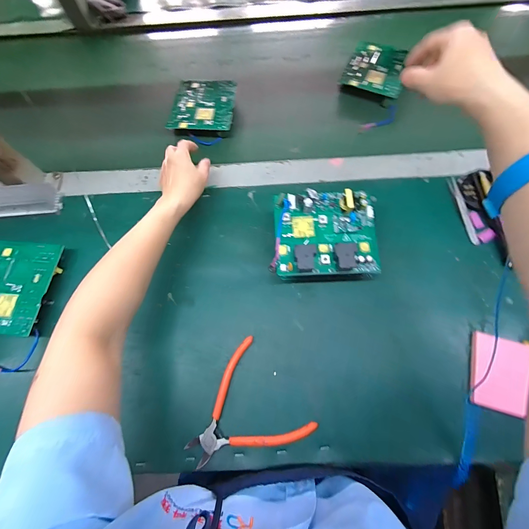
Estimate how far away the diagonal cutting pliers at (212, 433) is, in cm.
32.5
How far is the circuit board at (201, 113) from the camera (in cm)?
50.5
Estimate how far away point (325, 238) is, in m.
0.323
